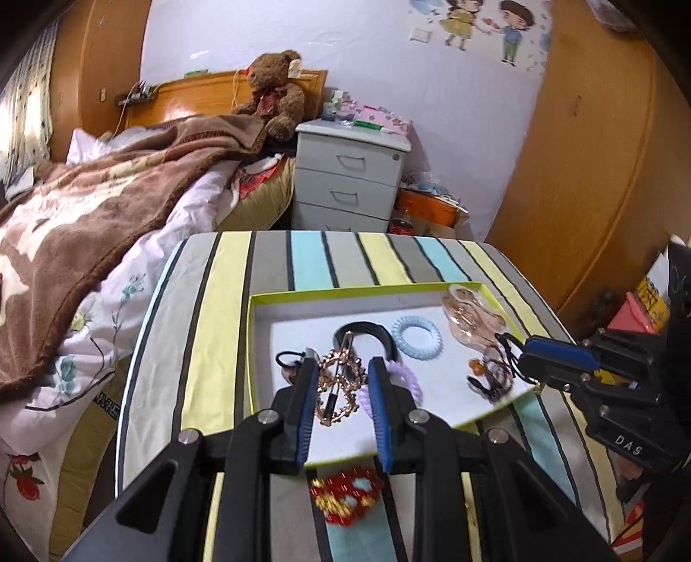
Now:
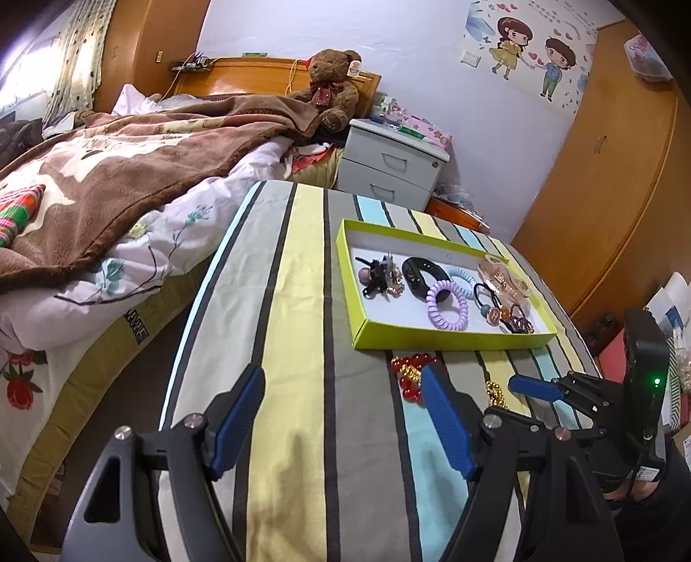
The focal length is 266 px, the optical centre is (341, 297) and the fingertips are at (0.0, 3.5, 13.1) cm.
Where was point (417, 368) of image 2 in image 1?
[342, 490]
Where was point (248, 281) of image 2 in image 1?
[159, 399]
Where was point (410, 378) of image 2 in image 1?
[331, 510]
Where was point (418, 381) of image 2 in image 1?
[341, 509]
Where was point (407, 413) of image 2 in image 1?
[332, 537]
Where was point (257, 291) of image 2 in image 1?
[166, 413]
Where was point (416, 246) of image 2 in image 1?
[355, 300]
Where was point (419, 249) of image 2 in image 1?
[360, 302]
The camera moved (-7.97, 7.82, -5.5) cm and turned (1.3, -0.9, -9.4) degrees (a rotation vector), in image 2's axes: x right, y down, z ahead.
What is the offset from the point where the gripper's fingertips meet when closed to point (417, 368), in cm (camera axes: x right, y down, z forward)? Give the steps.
Match in image 1: (342, 490)
Lens distortion: too large to triangulate
Depth by eye ≈ 20.1 cm
Right of the camera ≈ 6.0 cm
Down from the camera ≈ 5.7 cm
Offset = (right, down, depth) − fingertips = (6.0, 5.7, 20.1) − (0.0, 3.5, 13.1) = (6.0, 2.2, 7.0) cm
Between the fingers? no
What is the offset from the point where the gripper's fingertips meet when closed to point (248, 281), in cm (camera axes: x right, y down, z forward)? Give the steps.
Match in image 1: (159, 399)
Lens distortion: too large to triangulate
Depth by eye ≈ 22.7 cm
Right of the camera ≈ -8.3 cm
Down from the camera ≈ -1.4 cm
Offset = (right, down, depth) − fingertips = (-8.3, -1.4, 22.7) − (0.0, 3.5, 13.1) = (-8.3, -4.9, 9.6) cm
Between the fingers? no
